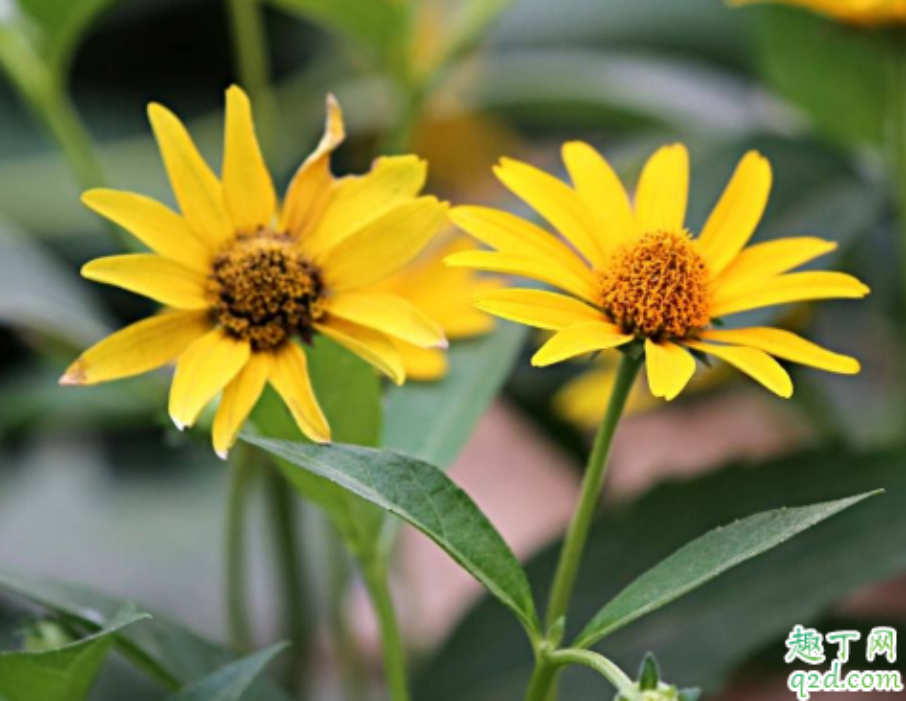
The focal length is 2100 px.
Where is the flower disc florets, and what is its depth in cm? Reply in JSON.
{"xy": [265, 290], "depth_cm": 30.1}
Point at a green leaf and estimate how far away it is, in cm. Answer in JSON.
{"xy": [705, 562], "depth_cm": 26.9}
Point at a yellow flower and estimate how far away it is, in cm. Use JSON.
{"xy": [652, 269], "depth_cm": 29.3}
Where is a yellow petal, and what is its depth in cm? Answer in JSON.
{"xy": [790, 292], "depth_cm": 29.3}
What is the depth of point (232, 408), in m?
0.289
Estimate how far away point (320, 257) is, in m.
0.308
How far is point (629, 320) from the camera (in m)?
0.293
